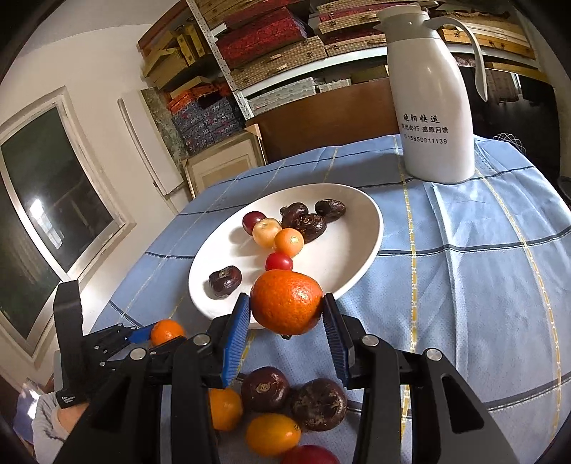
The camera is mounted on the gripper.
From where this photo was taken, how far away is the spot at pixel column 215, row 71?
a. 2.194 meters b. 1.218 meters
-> b.
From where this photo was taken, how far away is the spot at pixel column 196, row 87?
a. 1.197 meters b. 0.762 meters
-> a.
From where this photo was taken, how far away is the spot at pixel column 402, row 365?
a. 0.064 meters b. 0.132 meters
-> a.
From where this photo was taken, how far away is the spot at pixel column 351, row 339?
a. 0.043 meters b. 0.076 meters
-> b.
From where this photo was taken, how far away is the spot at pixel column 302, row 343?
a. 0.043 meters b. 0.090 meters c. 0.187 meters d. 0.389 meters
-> c.
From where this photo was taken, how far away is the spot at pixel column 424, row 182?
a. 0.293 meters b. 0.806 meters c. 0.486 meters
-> a.
